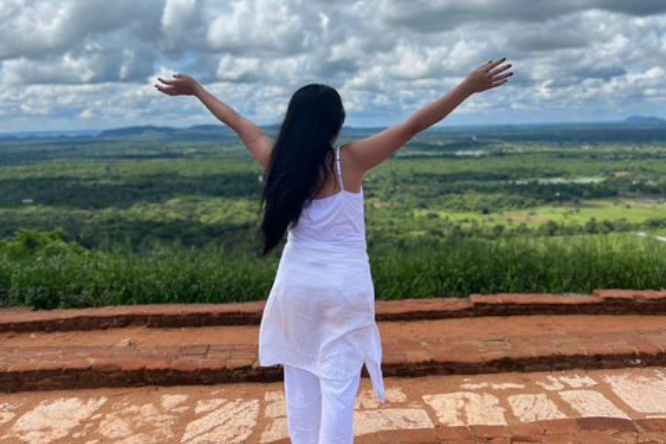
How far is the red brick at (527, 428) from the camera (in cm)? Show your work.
Edges: (511, 428), (543, 428)
True span ≈ 15.4 cm
Apparent span = 543 - 511 = 32 px
Focal length ≈ 510 px
Depth = focal length · true span / apparent span = 510 · 15.4 / 32 = 245.4 cm
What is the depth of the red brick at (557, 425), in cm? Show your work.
Edges: (542, 427), (576, 425)
True span ≈ 16.2 cm
Apparent span = √((576 - 542)² + (427 - 425)²) = 34 px
Depth = focal length · true span / apparent span = 510 · 16.2 / 34 = 243.0 cm
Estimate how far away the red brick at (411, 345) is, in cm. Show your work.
Edges: (398, 342), (425, 349)
True span ≈ 17.8 cm
Apparent span = √((425 - 398)² + (349 - 342)²) = 28 px
Depth = focal length · true span / apparent span = 510 · 17.8 / 28 = 324.2 cm
